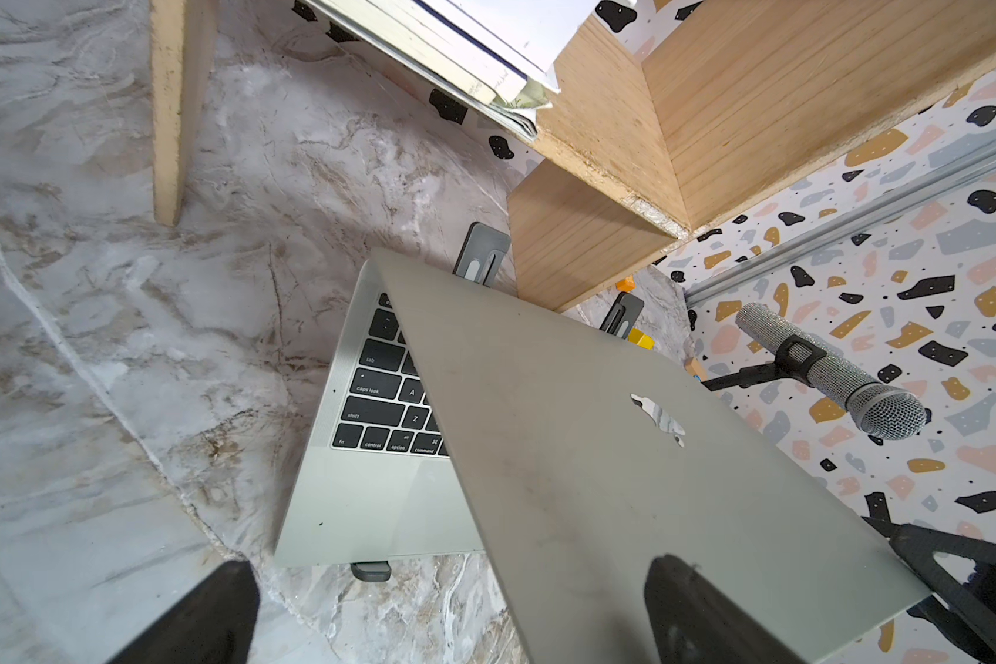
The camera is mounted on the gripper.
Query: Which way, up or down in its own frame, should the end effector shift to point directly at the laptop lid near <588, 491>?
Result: Move down.
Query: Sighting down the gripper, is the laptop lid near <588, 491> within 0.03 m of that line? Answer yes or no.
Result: No.
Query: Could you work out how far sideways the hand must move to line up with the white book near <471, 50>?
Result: Looks like 0.007 m to the right.
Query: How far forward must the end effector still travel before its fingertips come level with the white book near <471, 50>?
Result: 0.150 m along the approach axis.
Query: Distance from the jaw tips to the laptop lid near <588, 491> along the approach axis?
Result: Something like 0.053 m.
